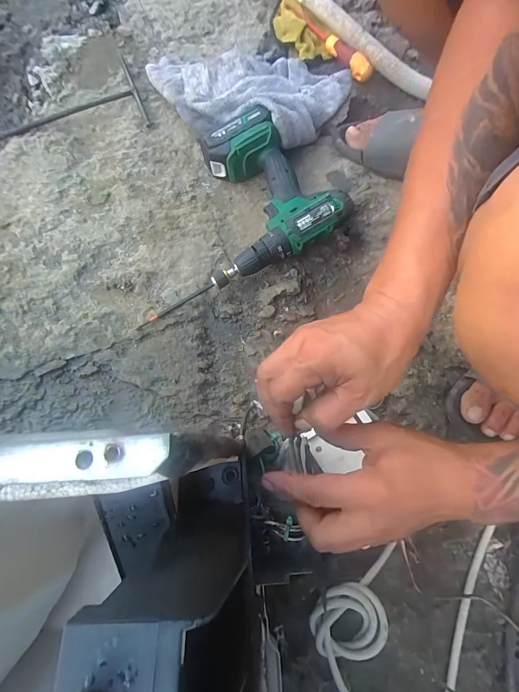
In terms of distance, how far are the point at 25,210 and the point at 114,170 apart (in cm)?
16.2

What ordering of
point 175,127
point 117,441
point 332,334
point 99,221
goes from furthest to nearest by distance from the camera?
point 175,127
point 99,221
point 332,334
point 117,441

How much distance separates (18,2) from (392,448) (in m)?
1.64

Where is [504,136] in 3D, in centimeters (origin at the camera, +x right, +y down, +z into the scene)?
(15.9, -13.6, 20.7)

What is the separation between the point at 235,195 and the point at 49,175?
327mm

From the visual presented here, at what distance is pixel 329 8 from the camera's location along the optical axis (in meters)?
0.61

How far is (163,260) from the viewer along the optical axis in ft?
1.63

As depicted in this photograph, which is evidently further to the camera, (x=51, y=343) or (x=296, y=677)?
(x=51, y=343)

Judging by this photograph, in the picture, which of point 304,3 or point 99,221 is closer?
point 99,221

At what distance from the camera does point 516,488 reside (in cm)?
23.5

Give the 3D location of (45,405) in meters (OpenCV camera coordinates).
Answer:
(-0.302, 0.084, 0.452)

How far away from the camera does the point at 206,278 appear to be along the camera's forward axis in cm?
49.3

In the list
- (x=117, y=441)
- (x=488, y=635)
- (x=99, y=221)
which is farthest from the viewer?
(x=99, y=221)

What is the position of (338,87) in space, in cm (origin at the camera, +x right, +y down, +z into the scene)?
(13.6, -44.7, 55.1)

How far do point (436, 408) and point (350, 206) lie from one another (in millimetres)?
307

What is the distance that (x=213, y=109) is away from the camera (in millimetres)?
503

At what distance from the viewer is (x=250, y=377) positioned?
1.514 ft

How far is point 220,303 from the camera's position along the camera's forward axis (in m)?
0.49

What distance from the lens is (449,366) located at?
0.45 meters

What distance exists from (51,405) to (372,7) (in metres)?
0.96

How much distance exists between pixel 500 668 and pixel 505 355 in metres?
0.43

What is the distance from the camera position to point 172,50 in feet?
2.07

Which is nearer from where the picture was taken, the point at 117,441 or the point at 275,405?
the point at 117,441
